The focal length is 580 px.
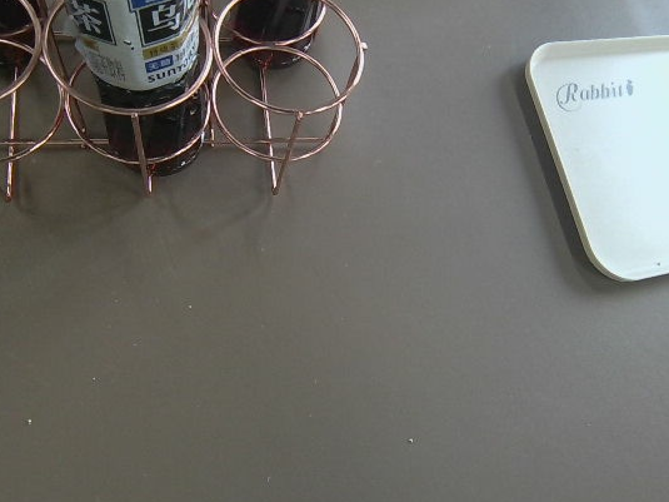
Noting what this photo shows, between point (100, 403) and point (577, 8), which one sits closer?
point (100, 403)

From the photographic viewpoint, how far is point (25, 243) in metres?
0.379

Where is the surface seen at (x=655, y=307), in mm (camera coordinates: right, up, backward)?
(264, -46, -477)

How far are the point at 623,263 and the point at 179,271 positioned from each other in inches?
13.96

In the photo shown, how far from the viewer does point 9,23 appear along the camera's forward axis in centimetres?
36.1

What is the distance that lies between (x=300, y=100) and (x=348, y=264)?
137 millimetres

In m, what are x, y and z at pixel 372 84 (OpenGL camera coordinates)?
(0.031, 0.136, -0.478)

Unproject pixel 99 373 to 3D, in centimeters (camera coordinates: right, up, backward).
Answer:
(-14.8, -7.7, -36.5)

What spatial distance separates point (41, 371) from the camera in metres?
0.358

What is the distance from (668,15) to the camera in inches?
23.03

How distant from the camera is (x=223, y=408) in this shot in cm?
37.6

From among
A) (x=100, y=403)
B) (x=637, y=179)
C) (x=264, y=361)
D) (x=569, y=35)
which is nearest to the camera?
(x=100, y=403)

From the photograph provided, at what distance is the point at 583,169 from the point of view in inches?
19.70

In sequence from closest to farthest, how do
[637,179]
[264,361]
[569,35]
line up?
[264,361] < [637,179] < [569,35]

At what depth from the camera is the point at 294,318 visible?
0.405m

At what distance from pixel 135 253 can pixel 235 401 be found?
120 millimetres

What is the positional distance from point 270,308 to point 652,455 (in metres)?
0.308

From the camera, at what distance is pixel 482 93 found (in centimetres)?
50.1

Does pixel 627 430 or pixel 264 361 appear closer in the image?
pixel 264 361

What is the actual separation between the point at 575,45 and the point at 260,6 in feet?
1.009

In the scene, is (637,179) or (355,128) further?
(637,179)

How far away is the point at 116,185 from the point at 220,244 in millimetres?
82

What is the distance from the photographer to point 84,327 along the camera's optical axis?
372 mm
